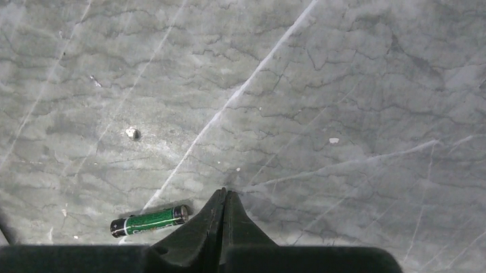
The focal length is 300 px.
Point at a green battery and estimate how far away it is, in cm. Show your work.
Location: (171, 217)
Edges: (110, 229), (187, 213)
Size in the image = sqrt((187 - 110)**2 + (229 - 213)**2) = 79 px
Actual size ~ 4.4 cm
Distance from the camera = focal length * actual size / size in the image = 300 * 4.4 / 79 = 16.7 cm
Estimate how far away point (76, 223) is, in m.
0.171
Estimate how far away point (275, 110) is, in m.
0.136
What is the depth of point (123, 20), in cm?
12.8
